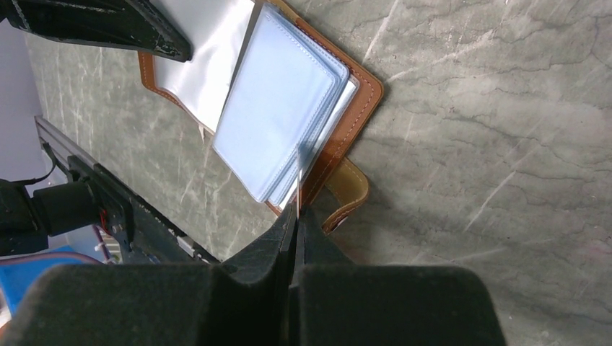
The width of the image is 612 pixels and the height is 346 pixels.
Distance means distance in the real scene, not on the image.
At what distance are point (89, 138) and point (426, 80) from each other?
0.46 metres

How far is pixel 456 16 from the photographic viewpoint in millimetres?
113

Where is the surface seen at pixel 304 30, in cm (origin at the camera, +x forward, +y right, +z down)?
(15.0, -0.3, -6.8)

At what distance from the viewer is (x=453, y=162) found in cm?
12.6

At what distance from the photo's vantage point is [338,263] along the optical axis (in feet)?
0.26

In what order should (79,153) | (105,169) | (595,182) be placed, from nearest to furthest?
(595,182) → (105,169) → (79,153)

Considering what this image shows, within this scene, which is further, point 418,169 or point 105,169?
point 105,169

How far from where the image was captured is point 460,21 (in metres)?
0.11

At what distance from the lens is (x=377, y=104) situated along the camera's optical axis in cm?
13.7

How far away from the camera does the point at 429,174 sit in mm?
134

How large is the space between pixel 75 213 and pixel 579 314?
1.594 feet

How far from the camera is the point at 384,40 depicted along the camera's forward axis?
0.435 feet

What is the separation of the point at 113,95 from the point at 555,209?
382mm

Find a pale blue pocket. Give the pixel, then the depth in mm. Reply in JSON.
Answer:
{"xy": [281, 109], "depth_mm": 165}

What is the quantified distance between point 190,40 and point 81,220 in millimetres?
341

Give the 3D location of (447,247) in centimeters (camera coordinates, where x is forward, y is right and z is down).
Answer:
(13.7, 5.9, 3.3)

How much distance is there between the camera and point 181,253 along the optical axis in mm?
316
